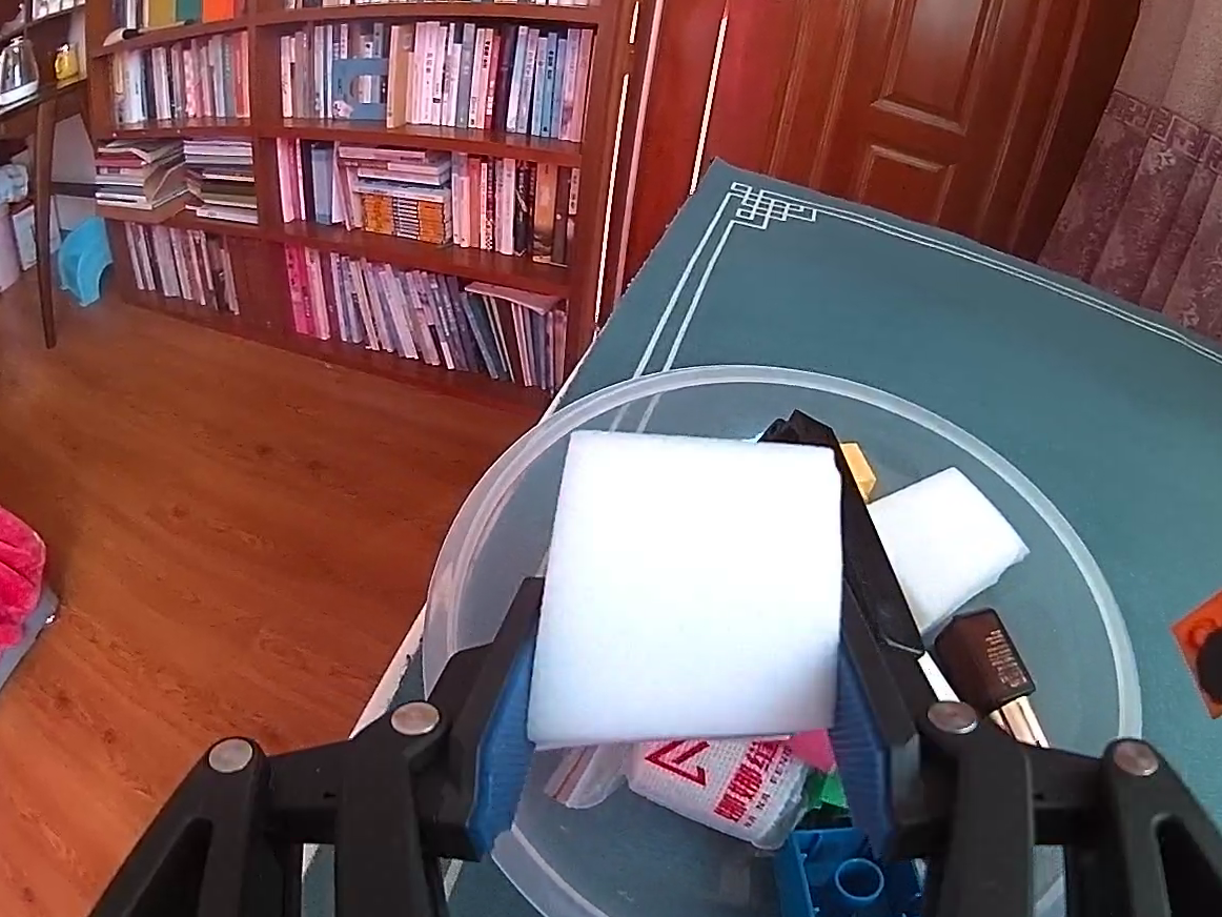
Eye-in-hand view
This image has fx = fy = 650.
Question: Say which is more distant from the camera: the bookcase at (597, 148) or the white foam sponge at (691, 594). Tell me briefly.
Answer: The bookcase lies farther out.

Question: Could a parallel gripper set to 2cm close around the white foam sponge at (691, 594)?
Answer: No.

Question: Say the depth of the round translucent plastic tub. [centimeters] Tell me briefly.
Answer: 13.2cm or so.

Question: Tell me how far it is between the white foam sponge at (691, 594) and the round translucent plastic tub at (668, 898). [centimeters] Tell me briefly.
Answer: 9.8cm

